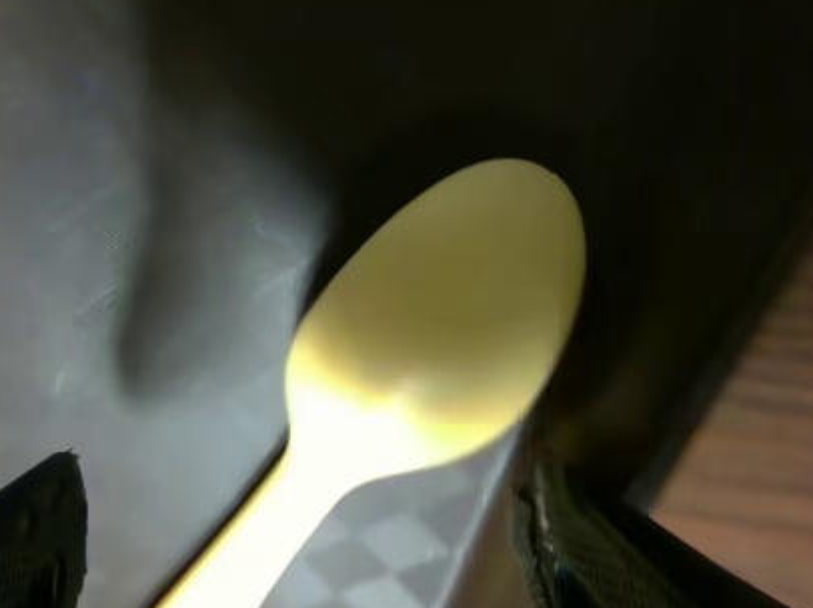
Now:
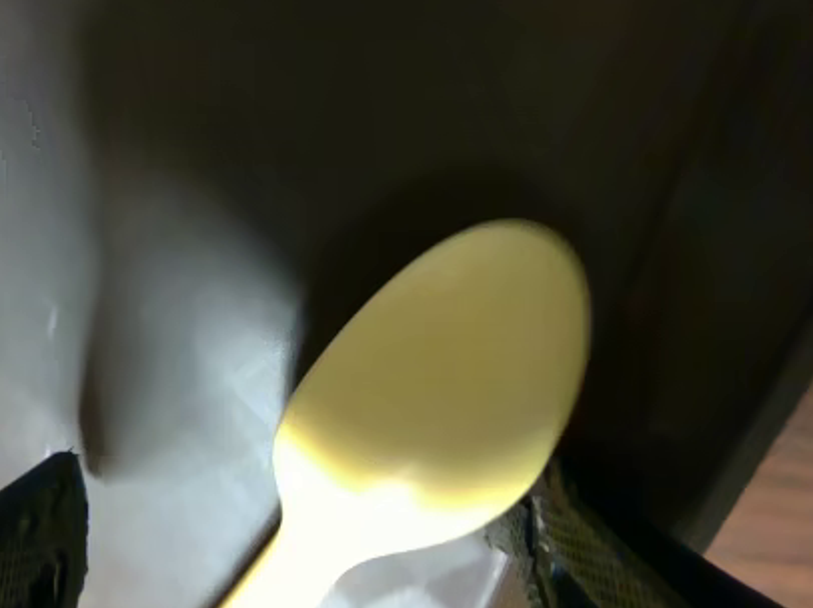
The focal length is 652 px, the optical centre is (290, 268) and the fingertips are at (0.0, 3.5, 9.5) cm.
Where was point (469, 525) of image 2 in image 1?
[463, 448]
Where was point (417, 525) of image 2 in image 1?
[414, 447]
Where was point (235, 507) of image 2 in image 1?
[240, 434]
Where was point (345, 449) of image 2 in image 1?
[352, 368]
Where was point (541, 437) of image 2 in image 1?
[535, 365]
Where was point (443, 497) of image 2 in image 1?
[440, 421]
